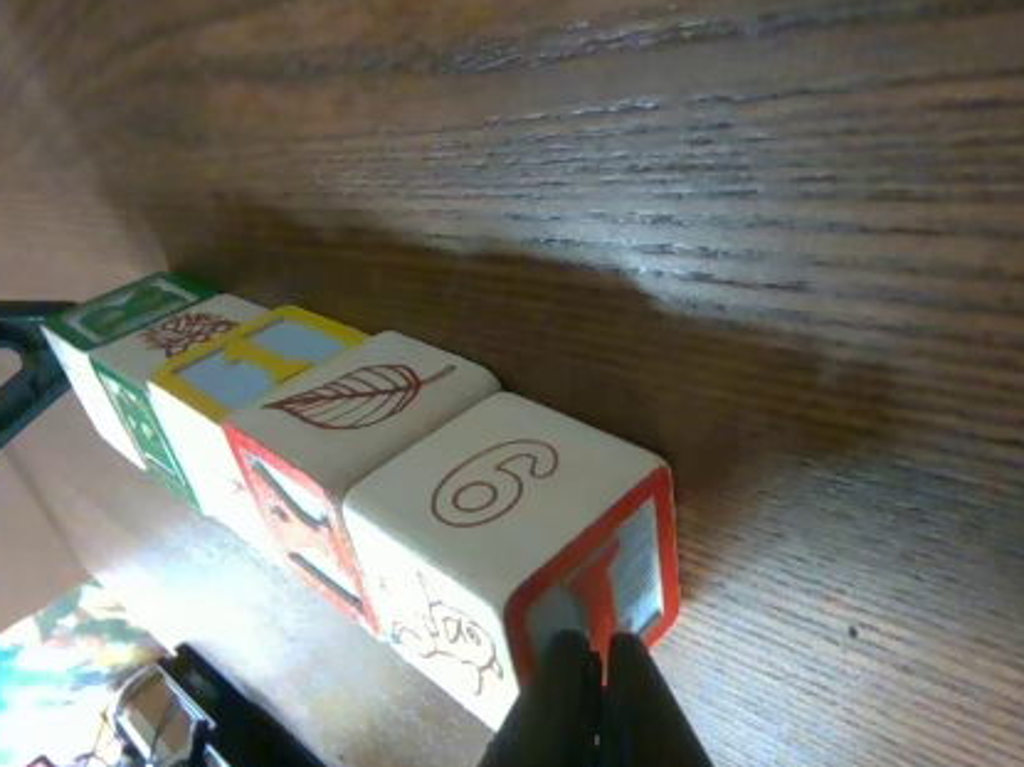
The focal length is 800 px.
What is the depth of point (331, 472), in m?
0.103
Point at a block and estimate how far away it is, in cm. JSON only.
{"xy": [514, 519], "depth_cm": 9.2}
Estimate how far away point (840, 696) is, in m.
0.103
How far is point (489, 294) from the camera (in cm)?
11.2
